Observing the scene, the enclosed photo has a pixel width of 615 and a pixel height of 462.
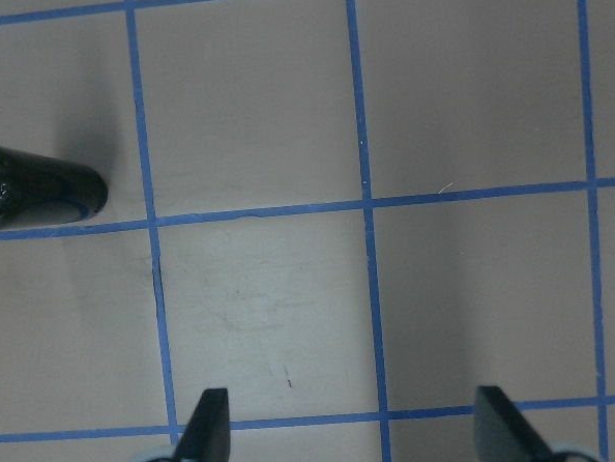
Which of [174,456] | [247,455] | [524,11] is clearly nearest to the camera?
[174,456]

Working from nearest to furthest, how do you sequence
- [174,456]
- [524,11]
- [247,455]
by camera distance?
1. [174,456]
2. [524,11]
3. [247,455]

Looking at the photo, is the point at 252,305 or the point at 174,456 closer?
the point at 174,456

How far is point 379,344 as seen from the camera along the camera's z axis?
0.532 metres

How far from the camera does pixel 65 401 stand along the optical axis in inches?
21.87

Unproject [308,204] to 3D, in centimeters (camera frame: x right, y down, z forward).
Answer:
(0.1, -2.9, 52.7)

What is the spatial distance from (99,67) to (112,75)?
1.6 cm

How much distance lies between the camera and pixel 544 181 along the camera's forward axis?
1.679 ft

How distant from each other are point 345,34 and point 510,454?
1.559 feet

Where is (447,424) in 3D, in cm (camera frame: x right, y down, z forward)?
(15.7, 21.6, 53.3)

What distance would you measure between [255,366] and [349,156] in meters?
0.256

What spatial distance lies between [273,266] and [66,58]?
32.5 cm

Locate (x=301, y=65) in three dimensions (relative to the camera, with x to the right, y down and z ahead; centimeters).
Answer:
(-0.6, -17.9, 51.8)

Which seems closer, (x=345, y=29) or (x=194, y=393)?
(x=345, y=29)

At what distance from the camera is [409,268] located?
0.525 metres

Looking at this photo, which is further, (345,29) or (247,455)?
(247,455)

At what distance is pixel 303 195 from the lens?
0.527 meters

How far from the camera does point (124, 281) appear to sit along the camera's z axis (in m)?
0.544

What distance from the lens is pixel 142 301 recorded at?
544 millimetres

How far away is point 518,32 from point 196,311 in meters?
0.462

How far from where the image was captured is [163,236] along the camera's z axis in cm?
53.9

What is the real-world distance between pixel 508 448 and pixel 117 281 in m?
0.498

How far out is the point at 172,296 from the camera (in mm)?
542
